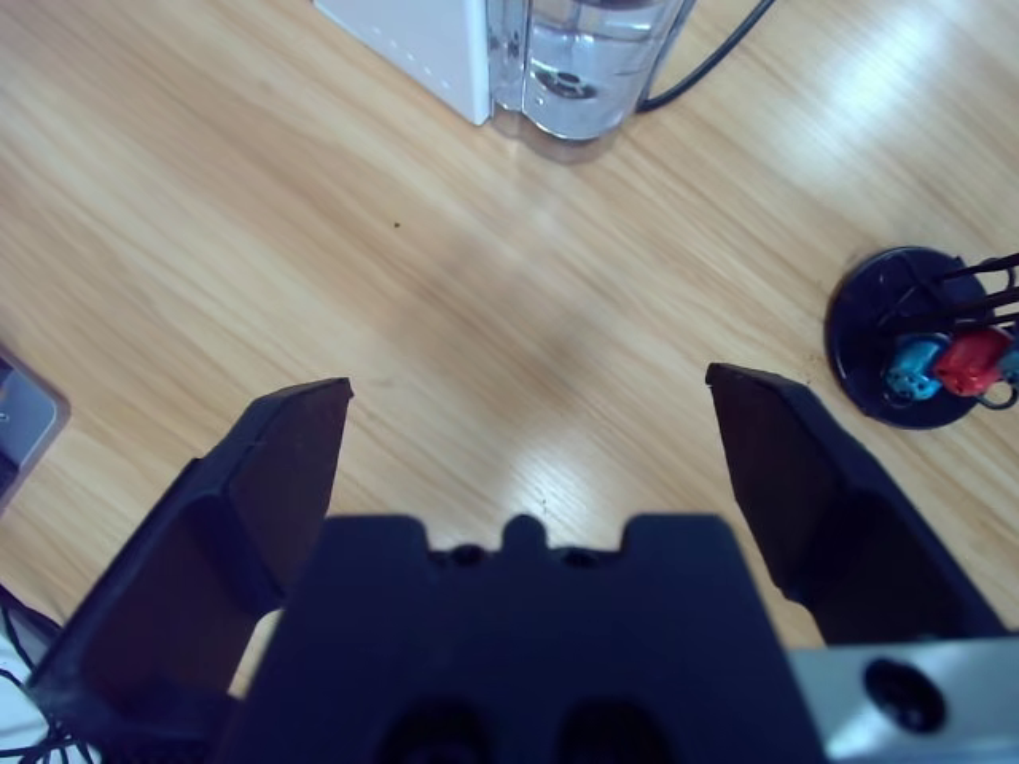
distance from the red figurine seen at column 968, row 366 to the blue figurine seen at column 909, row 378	3.0 centimeters
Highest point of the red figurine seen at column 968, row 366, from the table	8.0 centimeters
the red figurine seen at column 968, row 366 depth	21.7 centimeters
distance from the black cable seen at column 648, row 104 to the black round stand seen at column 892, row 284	17.9 centimeters
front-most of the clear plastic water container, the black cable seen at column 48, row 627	the clear plastic water container
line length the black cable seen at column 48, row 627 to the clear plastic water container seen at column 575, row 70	40.6 centimeters
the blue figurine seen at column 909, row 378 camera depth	24.7 centimeters
